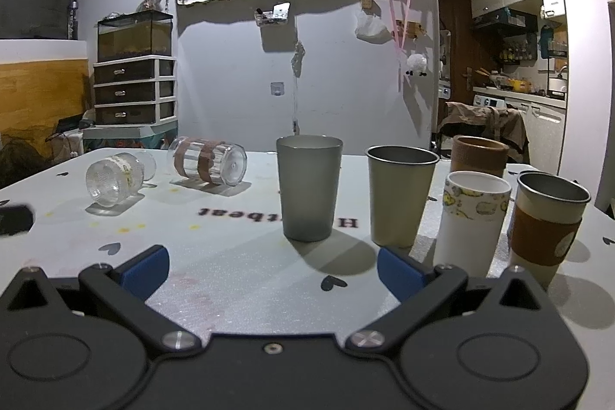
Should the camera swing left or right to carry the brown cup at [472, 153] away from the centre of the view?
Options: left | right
left
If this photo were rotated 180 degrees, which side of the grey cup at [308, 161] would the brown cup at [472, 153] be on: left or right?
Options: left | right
left
